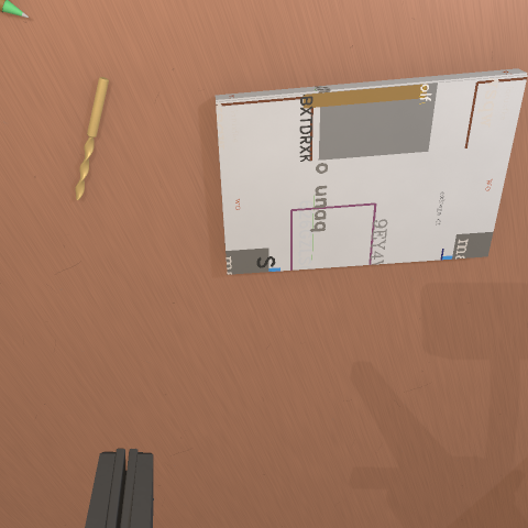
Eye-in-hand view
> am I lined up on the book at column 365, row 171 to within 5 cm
No
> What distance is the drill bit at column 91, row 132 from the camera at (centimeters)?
35.5 cm
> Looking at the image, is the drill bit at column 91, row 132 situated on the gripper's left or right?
Left
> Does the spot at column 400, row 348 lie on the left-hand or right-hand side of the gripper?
Right
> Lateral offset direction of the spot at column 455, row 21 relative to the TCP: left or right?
Right
